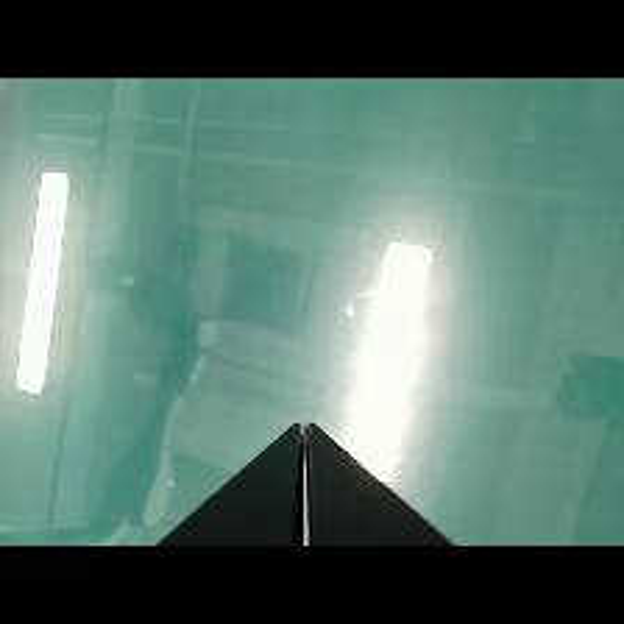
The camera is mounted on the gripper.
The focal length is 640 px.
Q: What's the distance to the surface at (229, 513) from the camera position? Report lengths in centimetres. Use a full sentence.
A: Looking through the camera, the surface at (229, 513) is about 11.5 cm away.
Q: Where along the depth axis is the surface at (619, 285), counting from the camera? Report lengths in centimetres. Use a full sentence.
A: The surface at (619, 285) sits 33.9 cm from the camera.
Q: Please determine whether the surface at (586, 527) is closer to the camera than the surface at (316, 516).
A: no
